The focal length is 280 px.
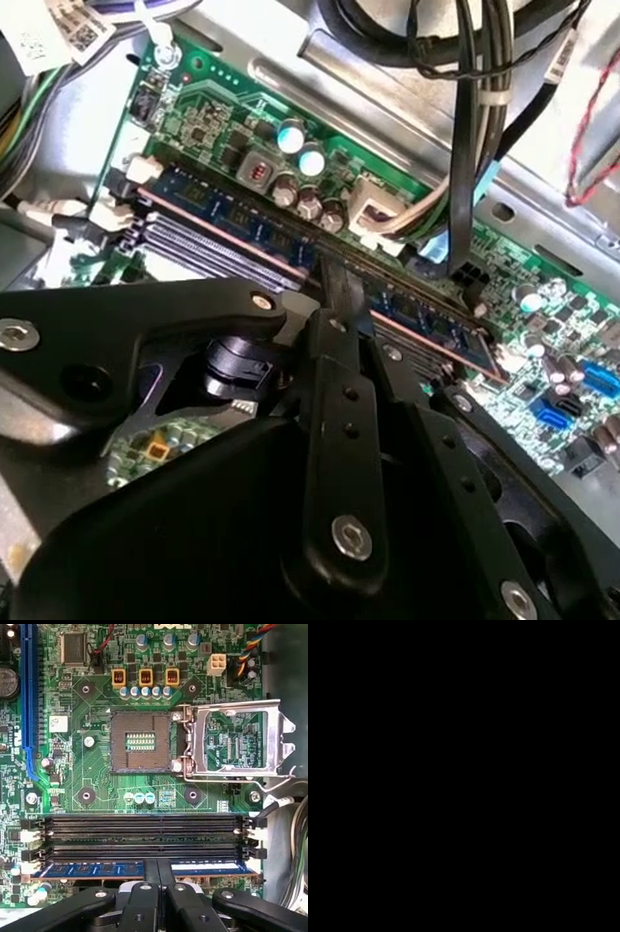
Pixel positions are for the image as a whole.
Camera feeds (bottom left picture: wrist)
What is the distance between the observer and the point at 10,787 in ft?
0.63

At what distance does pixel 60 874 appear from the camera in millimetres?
169

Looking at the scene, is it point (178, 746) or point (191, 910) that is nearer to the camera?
point (191, 910)

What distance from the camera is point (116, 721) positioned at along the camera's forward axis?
7.63 inches

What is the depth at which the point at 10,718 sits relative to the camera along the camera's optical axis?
7.56 inches

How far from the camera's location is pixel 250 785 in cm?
20.0

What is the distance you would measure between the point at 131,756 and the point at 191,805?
55 millimetres

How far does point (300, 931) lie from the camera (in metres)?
0.09

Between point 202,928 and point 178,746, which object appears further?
point 178,746

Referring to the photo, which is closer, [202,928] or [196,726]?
[202,928]

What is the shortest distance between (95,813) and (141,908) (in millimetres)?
107

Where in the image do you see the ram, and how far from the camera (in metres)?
[94, 869], 0.179 metres

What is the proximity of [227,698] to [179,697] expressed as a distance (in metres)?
0.03

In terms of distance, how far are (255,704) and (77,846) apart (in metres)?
0.15

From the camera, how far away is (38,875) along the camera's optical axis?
0.17m

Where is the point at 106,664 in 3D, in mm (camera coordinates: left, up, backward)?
(34, 81, -196)

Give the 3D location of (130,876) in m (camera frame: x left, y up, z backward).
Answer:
(0.014, -0.061, -0.168)

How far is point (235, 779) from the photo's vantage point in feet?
0.65
